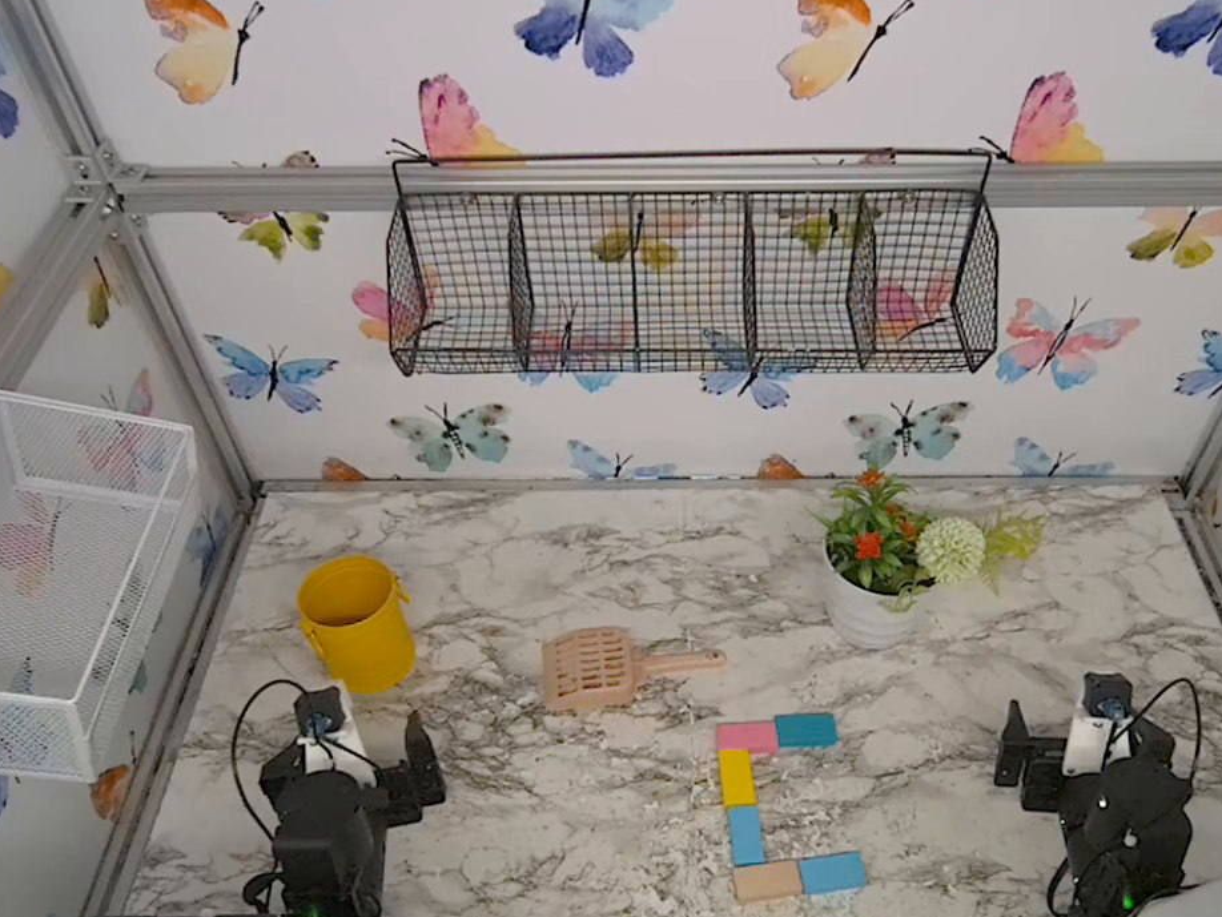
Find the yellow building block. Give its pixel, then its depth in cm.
(736, 781), 97.2 cm
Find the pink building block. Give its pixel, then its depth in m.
(755, 737), 1.006 m
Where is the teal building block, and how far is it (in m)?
(794, 730), 1.010 m
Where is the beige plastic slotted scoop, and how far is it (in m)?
(586, 670), 1.050 m
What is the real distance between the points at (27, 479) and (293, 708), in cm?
29.9
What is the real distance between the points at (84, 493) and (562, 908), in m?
0.54
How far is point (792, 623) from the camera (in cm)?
110.4
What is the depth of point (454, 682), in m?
1.06
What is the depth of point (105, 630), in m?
0.65
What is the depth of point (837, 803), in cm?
97.0
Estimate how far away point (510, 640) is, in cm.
109.1
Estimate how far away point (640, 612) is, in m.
1.12
